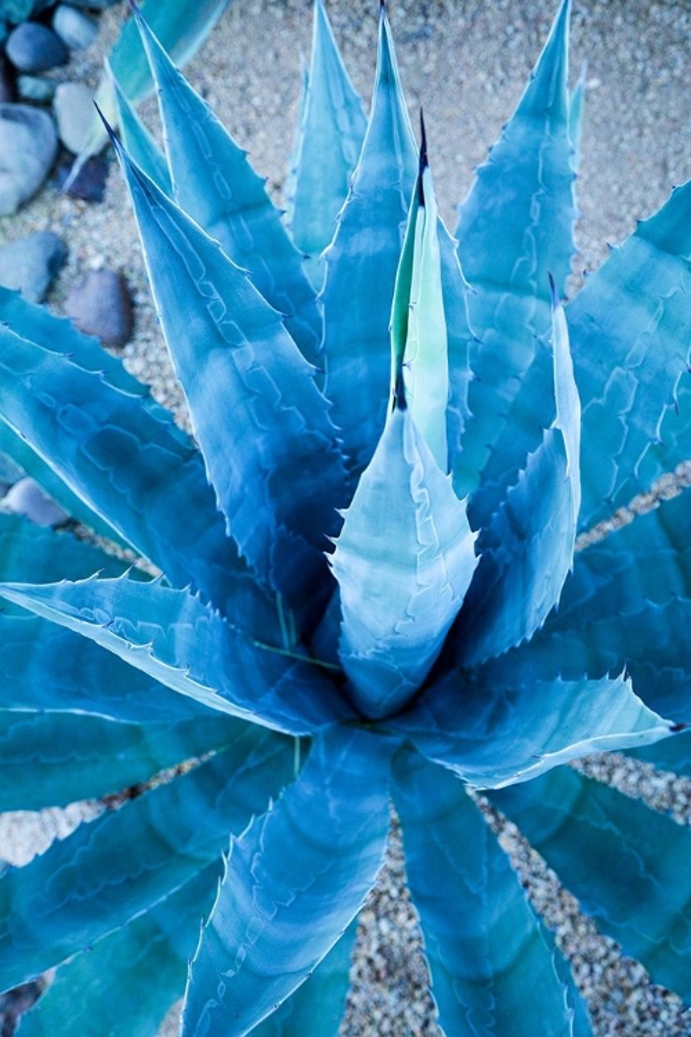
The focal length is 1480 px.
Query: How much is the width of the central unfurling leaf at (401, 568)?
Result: Approximately 7.2 cm
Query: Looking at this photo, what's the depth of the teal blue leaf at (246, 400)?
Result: Approximately 86.0 cm
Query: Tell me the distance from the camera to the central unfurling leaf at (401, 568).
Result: Approximately 75.7 cm
